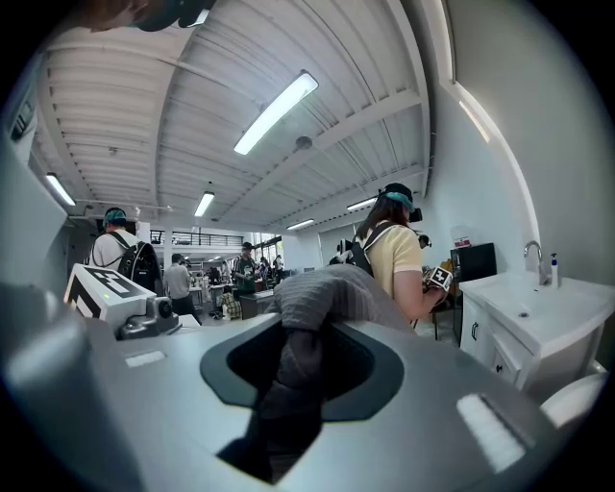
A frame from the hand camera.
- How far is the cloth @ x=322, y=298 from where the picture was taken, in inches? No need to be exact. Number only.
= 4
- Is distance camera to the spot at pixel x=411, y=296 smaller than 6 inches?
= No.
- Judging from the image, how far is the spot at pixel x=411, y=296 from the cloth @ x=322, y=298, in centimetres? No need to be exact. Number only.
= 43
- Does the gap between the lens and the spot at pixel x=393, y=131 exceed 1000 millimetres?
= Yes.
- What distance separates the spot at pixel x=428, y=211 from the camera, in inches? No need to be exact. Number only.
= 135
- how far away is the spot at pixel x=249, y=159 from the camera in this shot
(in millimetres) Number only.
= 2018
